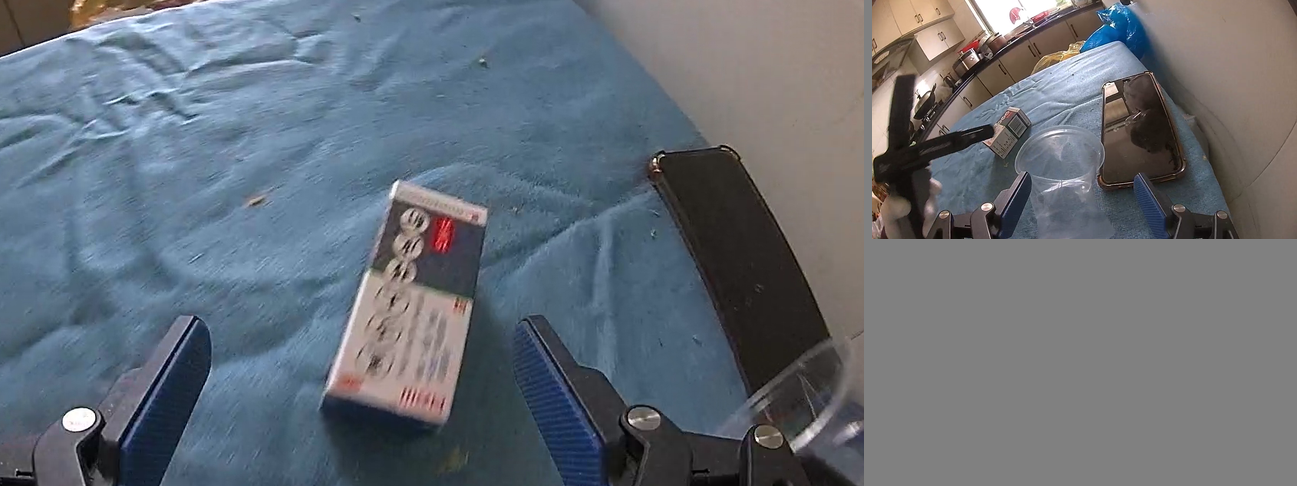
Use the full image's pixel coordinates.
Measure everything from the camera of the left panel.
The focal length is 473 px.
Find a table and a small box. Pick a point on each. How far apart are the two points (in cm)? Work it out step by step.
Table: at (58, 222), depth ≈ 18.3 cm
Small box: at (408, 303), depth ≈ 13.5 cm
Offset in the image plane ≈ 15.4 cm
Depth offset = 18.3 - 13.5 = 4.8 cm
Straight-line distance = √(offset in the image plane² + depth offset²) = √(15.4² + 4.8²) = 16.1 cm
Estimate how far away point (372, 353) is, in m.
0.125
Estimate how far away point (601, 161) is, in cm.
22.6
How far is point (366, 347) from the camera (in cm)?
12.6
